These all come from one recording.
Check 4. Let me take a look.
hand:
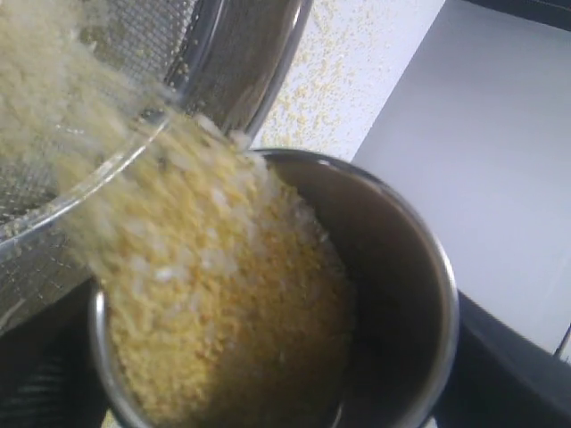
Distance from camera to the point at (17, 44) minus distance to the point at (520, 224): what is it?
-67.6 cm.
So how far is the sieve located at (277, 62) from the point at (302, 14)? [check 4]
2.1 cm.
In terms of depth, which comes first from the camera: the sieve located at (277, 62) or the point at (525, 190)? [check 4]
The sieve located at (277, 62).
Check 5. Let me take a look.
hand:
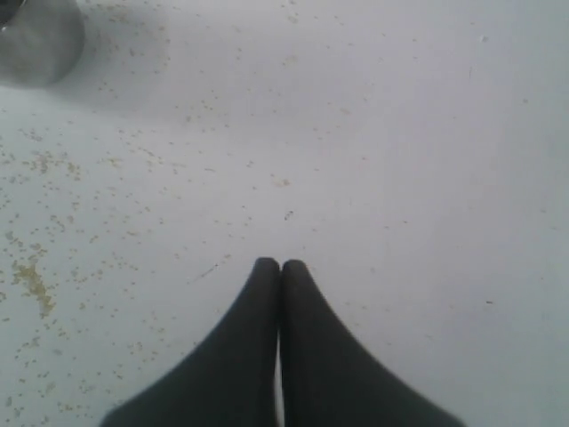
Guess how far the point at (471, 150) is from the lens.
30.8 cm.
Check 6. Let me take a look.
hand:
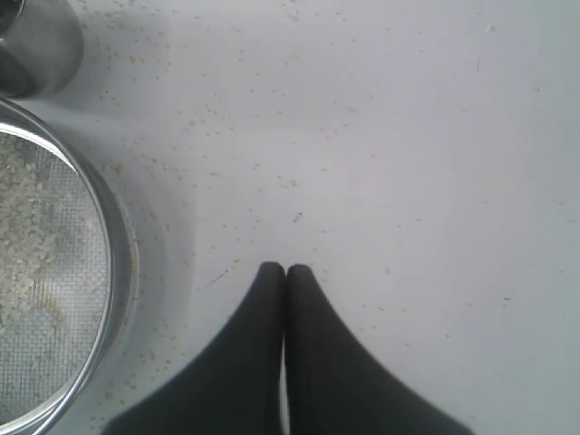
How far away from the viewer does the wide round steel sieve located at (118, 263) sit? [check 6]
27.1 cm.
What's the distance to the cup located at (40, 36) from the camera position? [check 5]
25.8 cm.
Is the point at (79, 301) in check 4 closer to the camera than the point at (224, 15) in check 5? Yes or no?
Yes.
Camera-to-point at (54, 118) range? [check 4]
17.0 cm.
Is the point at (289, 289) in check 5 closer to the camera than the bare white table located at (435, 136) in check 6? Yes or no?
Yes.
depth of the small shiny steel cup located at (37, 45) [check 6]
25.8 cm.
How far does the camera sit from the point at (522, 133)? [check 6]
30.7 cm.
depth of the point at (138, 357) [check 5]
27.9 cm.
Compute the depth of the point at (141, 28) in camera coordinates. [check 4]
18.7 cm.
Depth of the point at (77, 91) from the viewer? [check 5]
30.6 cm.
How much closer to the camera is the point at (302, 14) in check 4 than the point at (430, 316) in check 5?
10.9 cm.
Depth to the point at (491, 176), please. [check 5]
30.5 cm.
